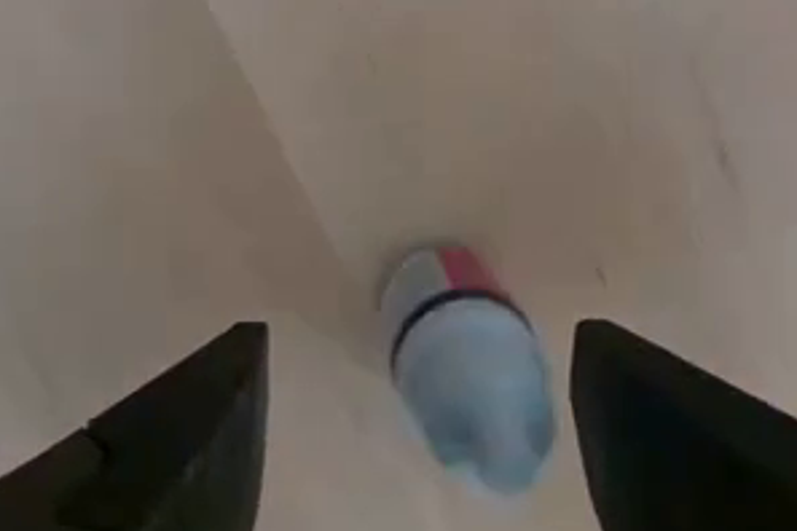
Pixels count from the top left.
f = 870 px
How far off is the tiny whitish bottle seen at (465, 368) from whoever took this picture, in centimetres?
10.1 cm
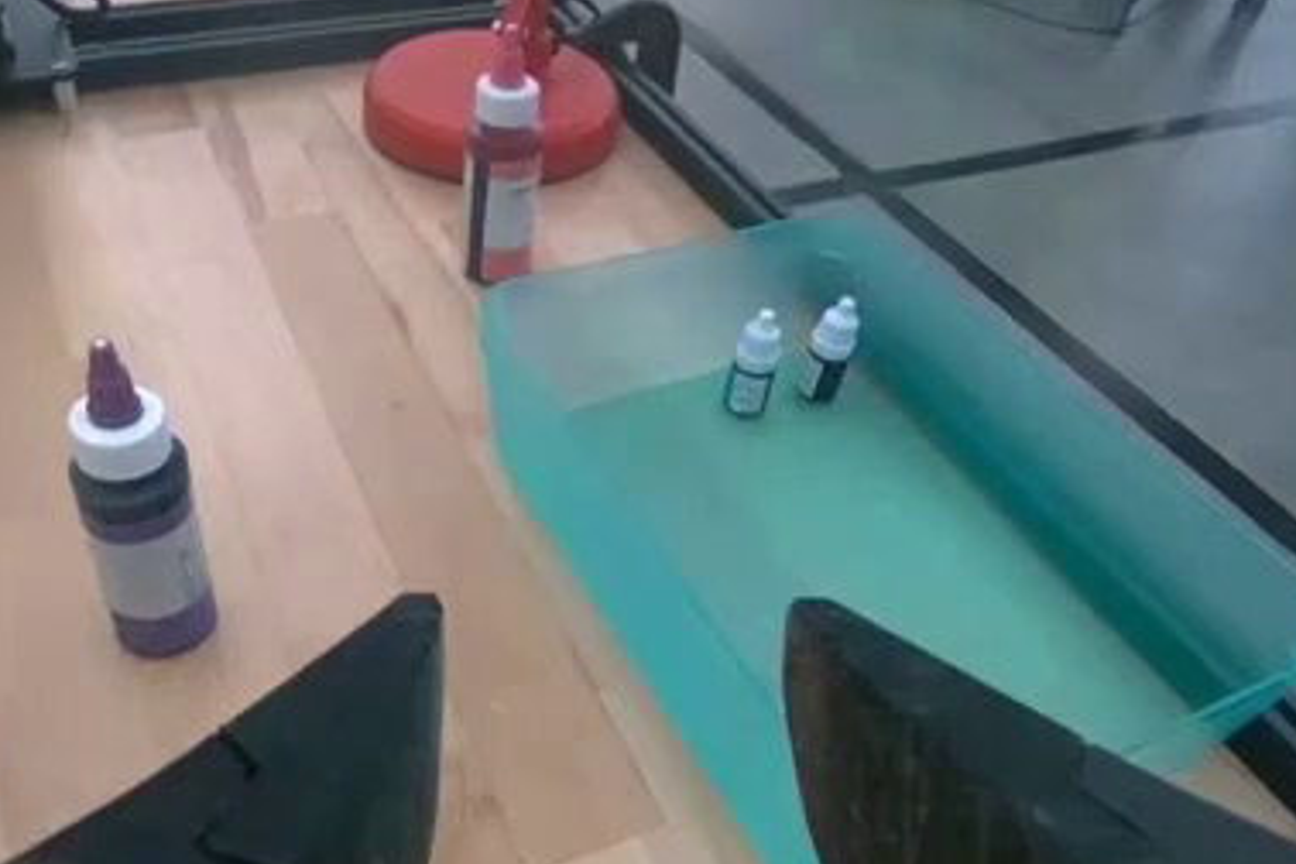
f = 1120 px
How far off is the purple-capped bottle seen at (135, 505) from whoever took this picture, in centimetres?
32.7 cm
